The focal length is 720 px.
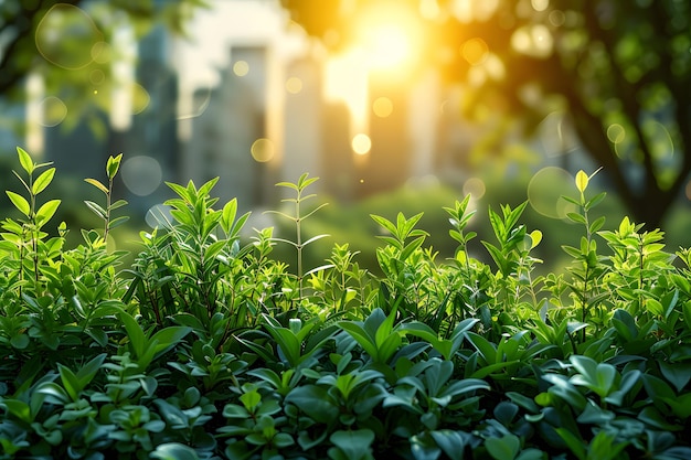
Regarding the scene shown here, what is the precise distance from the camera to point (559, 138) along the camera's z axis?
14898mm

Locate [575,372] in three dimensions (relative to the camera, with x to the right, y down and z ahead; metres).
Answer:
(0.39, 0.24, 1.23)

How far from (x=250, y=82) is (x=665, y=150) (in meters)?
28.9

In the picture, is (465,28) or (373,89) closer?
(465,28)

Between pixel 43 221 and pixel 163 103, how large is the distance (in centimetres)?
3157

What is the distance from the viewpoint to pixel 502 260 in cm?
142

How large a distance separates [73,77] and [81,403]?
1286 cm

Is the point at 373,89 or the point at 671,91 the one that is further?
the point at 373,89

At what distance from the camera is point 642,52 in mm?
12086

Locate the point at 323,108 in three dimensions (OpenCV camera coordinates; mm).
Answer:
(-1195, -6743, 40125)

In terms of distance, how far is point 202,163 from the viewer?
3719 cm

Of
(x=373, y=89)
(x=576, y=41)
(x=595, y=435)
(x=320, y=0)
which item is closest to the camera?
(x=595, y=435)

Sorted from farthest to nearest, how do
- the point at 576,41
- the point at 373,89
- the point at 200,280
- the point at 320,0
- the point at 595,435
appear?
the point at 373,89 > the point at 576,41 > the point at 320,0 > the point at 200,280 > the point at 595,435

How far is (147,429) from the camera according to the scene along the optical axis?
1104mm

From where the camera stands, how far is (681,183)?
11.4 metres

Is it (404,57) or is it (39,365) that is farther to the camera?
(404,57)

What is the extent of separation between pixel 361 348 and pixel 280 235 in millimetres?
8864

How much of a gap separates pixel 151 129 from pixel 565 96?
26811 mm

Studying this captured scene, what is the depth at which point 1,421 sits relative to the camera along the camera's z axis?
1.17 metres

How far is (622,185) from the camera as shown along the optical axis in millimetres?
11727

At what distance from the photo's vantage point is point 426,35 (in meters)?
11.1

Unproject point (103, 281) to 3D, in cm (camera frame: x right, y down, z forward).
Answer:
(-47, 10, 139)

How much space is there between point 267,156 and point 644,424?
110 feet
